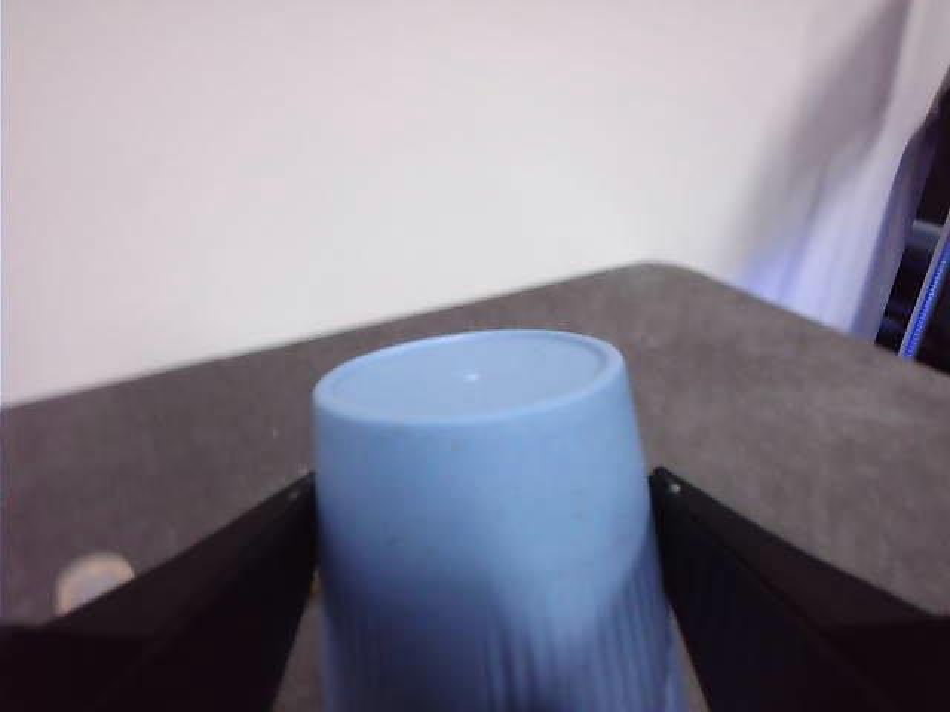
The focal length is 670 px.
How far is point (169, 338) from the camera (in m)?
0.585
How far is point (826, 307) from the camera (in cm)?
123.0
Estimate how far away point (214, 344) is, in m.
0.611
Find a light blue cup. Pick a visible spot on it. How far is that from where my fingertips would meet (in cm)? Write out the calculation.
Where the fingertips would meet: at (485, 493), depth ≈ 13.3 cm
Light blue cup: at (490, 570), depth ≈ 9.7 cm
Ahead = object depth - fingertip depth = 9.7 - 13.3 = -3.6 cm
Right of the fingertips ≈ 0.1 cm
Down from the fingertips ≈ 0.4 cm
Total distance = √(ahead² + right² + down²) = √((-3.6)² + 0.1² + 0.4²) = 3.6 cm
